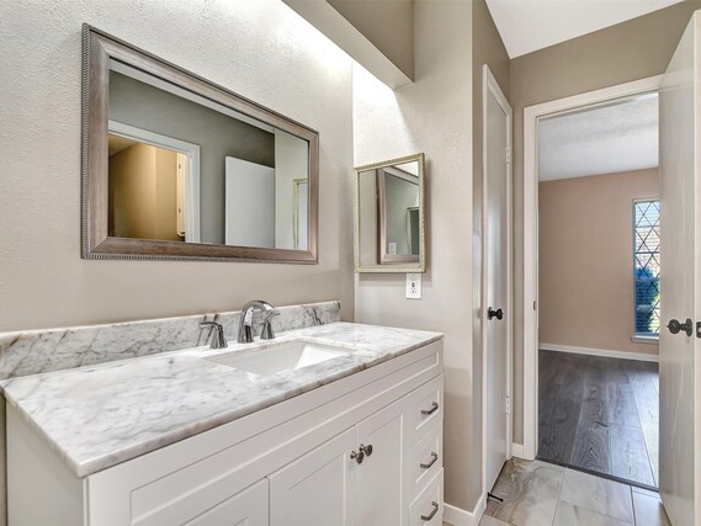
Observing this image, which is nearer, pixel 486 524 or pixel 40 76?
pixel 40 76

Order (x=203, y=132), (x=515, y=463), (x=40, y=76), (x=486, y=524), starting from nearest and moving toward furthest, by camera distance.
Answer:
(x=40, y=76)
(x=203, y=132)
(x=486, y=524)
(x=515, y=463)

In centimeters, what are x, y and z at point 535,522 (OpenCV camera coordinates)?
(85, 120, 168)

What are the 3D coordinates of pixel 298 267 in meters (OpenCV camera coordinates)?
(-0.24, 0.02, 1.67)

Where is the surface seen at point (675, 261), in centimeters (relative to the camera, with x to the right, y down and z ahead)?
(142, -1, 158)

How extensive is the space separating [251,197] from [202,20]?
2.09 feet

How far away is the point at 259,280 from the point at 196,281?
0.27m

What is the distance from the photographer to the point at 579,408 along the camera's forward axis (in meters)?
2.99

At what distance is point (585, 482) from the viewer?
1970 mm

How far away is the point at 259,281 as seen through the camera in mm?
1491

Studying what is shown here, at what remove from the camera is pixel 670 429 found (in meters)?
1.63

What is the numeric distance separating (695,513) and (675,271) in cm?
92

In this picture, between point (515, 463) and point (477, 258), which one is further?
point (515, 463)

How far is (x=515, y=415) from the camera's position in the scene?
2.30 metres

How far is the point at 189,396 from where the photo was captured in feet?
2.47

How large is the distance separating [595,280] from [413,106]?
4.35 metres

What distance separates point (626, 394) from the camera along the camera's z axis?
10.9 feet

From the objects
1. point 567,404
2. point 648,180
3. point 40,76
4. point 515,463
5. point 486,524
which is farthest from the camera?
point 648,180

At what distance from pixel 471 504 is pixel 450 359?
0.65 metres

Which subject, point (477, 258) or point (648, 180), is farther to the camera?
point (648, 180)

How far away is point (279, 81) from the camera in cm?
158

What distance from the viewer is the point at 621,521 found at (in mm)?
1673

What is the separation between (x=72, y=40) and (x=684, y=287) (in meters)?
2.24
